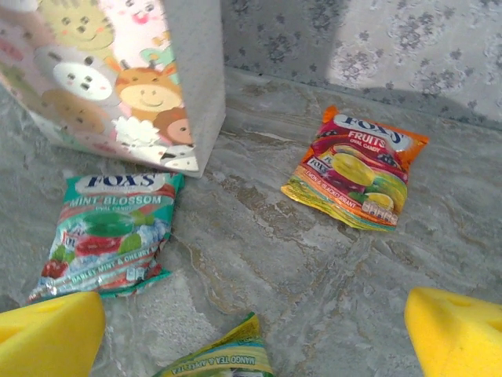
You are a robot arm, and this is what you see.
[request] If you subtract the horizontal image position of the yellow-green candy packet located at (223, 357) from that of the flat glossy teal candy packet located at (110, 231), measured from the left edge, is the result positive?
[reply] no
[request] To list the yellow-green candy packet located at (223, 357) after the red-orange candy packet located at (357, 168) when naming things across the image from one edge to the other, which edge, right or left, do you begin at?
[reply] right
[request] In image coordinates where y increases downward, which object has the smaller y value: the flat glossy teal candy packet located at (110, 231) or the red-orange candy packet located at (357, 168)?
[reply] the red-orange candy packet
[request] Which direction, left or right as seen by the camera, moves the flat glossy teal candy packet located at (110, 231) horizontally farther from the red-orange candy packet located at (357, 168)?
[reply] left
